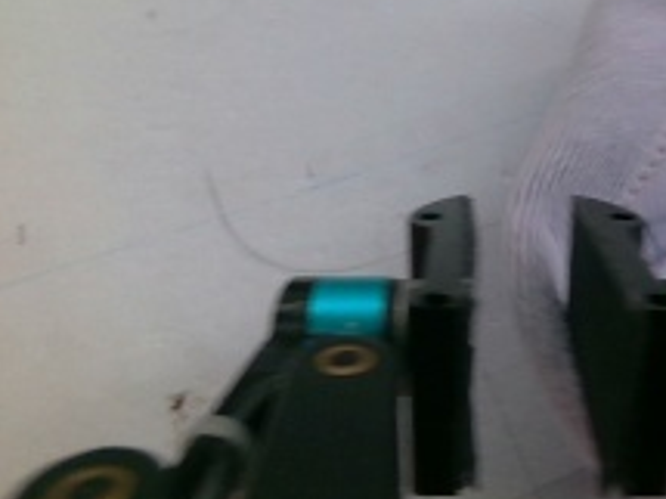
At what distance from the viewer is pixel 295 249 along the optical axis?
15.6 cm

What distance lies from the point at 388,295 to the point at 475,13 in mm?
127

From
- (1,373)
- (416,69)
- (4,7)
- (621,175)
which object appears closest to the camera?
(621,175)

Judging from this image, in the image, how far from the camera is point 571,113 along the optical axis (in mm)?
135

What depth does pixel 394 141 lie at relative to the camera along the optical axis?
0.167 metres

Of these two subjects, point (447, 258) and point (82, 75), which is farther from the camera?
point (82, 75)

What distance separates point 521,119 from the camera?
165 mm

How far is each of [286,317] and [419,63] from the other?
0.113 m

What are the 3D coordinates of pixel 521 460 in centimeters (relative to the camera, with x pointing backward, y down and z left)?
(-12.9, 4.1, -3.7)

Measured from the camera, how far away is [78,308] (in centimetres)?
15.6

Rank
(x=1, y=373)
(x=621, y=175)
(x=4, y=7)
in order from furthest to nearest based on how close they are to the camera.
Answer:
1. (x=4, y=7)
2. (x=1, y=373)
3. (x=621, y=175)

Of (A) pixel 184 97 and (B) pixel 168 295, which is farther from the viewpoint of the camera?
(A) pixel 184 97

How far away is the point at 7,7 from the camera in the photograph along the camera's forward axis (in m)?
0.203

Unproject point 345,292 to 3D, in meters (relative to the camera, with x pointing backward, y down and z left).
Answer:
(-0.085, 0.005, -0.002)

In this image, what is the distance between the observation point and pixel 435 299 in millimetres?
77

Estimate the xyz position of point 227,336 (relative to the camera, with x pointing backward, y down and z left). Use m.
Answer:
(-0.149, 0.018, 0.021)

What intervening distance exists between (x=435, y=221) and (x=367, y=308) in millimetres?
19

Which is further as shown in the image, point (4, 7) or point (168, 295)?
point (4, 7)

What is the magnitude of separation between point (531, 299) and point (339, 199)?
0.057 m

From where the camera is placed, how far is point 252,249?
15.8 centimetres

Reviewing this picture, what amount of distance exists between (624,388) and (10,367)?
125 mm

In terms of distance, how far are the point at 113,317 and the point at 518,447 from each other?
0.089m

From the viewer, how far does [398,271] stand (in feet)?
0.493
